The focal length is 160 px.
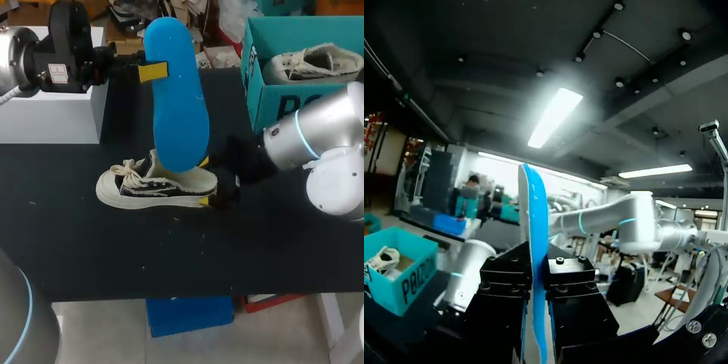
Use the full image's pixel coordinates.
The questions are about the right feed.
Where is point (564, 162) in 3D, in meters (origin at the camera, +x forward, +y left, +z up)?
(4.734, -0.555, 0.574)

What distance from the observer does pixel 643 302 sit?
59.38 inches

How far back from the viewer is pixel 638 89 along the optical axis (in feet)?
5.131

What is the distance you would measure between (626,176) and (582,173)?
135.6 cm

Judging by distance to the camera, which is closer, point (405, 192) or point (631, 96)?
point (631, 96)

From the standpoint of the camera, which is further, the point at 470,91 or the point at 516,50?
the point at 470,91

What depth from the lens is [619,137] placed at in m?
2.911

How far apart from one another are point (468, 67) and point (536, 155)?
121.16 inches

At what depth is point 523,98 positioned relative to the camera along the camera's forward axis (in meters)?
2.573

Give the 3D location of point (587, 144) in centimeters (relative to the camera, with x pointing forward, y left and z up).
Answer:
(375.6, -103.2, 91.4)

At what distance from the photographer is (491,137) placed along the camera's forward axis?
4.416 m

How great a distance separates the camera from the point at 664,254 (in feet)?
8.068

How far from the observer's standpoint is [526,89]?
239.7 cm

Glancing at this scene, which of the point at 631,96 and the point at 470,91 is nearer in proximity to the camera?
the point at 631,96

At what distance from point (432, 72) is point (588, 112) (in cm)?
311.0

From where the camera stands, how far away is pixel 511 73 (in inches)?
80.84

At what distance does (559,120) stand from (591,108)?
77.2 centimetres
